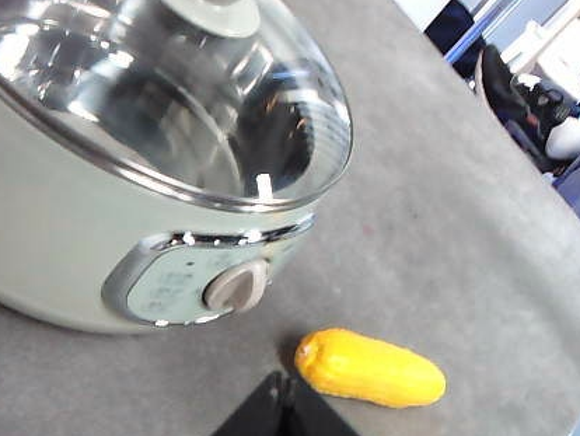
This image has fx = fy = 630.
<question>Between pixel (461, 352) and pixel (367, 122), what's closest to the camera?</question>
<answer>Pixel (461, 352).</answer>
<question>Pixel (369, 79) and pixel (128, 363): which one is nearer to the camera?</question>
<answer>Pixel (128, 363).</answer>
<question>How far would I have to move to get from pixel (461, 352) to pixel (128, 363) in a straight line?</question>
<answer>32.0cm.</answer>
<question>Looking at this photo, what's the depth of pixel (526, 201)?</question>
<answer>86.0cm.</answer>
